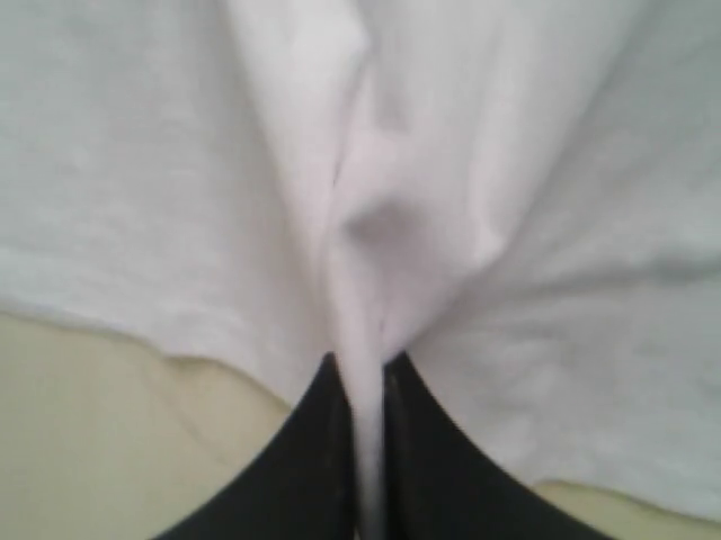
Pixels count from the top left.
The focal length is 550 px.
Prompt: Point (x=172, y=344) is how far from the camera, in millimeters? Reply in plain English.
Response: Looking through the camera, point (x=172, y=344) is about 189 mm away.

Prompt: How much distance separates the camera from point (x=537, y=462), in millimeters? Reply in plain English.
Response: The distance from the camera to point (x=537, y=462) is 177 mm.

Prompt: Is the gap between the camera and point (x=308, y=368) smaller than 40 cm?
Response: Yes

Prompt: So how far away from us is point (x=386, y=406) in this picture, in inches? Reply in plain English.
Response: The camera sees point (x=386, y=406) at a depth of 4 in.

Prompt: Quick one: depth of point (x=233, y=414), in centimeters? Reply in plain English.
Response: The estimated depth of point (x=233, y=414) from the camera is 20 cm.

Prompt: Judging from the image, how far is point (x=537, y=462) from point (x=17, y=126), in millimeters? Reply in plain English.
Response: A string stretched from point (x=537, y=462) to point (x=17, y=126) would measure 184 mm.

